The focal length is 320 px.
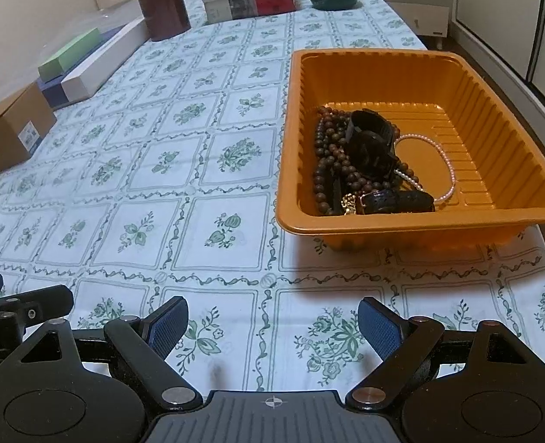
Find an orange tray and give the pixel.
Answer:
(482, 109)

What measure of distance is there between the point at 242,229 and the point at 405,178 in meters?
0.149

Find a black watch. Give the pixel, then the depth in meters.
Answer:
(371, 140), 0.253 meters

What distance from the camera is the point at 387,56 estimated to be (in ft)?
1.090

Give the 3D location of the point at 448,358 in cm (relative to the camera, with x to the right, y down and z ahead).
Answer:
(5.1, 4.0, 7.8)

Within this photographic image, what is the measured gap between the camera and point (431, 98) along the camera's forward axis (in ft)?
1.165

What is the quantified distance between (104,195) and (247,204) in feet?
0.586

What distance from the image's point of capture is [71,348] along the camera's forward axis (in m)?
0.065

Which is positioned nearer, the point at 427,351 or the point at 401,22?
the point at 427,351

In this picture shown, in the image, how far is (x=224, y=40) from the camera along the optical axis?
61.1 centimetres

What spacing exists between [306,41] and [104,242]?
48.4 cm

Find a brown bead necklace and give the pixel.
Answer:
(324, 158)

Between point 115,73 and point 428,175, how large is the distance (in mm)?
678

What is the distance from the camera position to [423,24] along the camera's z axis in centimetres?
144.8

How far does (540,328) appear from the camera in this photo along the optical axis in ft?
0.544

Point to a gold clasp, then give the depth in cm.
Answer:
(349, 203), 23.7 cm

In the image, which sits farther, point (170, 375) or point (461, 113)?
point (461, 113)

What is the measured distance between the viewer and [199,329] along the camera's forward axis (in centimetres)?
21.6

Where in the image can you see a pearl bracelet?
(446, 158)

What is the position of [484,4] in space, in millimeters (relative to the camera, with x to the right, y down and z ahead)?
(1149, -1177, 1181)

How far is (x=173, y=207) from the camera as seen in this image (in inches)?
12.13

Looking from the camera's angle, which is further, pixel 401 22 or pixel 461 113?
pixel 401 22
